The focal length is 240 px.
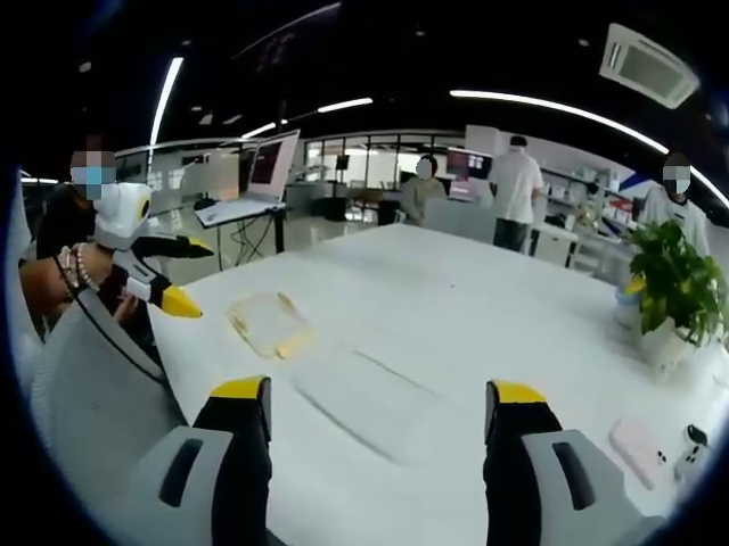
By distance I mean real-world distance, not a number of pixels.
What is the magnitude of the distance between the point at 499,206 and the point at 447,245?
1745 millimetres

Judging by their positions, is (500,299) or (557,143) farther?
(557,143)

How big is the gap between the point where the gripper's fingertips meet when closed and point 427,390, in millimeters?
189

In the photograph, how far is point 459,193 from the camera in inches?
124.33

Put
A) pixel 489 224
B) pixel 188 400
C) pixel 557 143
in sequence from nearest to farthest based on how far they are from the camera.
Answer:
pixel 188 400 < pixel 489 224 < pixel 557 143

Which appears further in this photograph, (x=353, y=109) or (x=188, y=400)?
(x=353, y=109)

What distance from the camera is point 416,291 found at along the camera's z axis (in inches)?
21.41

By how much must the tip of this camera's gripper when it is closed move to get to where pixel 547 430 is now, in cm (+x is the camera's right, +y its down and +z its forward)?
(4.9, -0.1, -7.2)

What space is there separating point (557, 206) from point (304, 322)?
570.7cm

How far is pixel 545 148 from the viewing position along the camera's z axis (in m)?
3.851

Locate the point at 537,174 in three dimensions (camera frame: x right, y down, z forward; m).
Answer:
(1.681, -1.070, 1.930)

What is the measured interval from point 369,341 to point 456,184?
3322mm

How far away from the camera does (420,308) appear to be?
475mm

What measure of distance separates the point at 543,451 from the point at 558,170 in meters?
6.048

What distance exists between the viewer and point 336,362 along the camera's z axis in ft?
1.057

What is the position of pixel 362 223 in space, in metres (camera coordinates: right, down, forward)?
(-0.247, -1.092, 4.804)

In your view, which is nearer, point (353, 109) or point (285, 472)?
point (285, 472)

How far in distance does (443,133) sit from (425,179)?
3.538 meters

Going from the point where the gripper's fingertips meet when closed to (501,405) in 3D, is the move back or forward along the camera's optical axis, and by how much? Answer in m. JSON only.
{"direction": "back", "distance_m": 0.049}

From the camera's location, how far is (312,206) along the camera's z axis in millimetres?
5049

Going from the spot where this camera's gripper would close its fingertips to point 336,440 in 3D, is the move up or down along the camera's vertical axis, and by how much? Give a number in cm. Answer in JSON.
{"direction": "down", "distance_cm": 11.6}

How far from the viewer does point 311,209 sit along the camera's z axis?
5.052 metres

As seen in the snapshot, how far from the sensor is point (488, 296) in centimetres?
54.8

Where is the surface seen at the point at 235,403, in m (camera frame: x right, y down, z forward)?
(-0.057, 0.051, 0.076)

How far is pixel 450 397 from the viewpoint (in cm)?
27.1

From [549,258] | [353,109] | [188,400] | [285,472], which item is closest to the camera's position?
[285,472]

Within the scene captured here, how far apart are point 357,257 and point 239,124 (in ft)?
20.031
